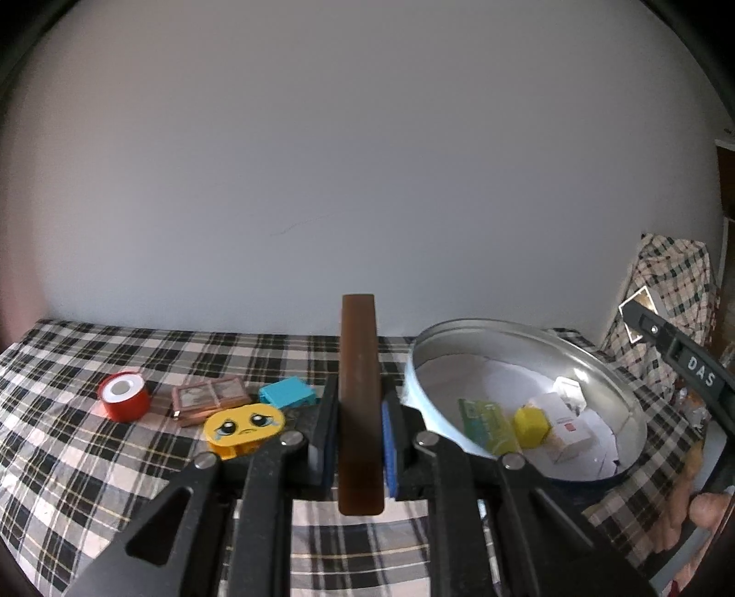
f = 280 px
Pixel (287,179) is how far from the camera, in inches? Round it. About 12in from the camera.
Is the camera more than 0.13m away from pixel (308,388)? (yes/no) yes
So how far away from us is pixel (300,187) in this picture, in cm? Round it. Roughly 31cm from the viewpoint.
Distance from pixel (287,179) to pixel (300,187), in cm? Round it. roughly 2cm
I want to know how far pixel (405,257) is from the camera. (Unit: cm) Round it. Looks like 37cm.
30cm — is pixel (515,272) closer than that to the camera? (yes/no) no
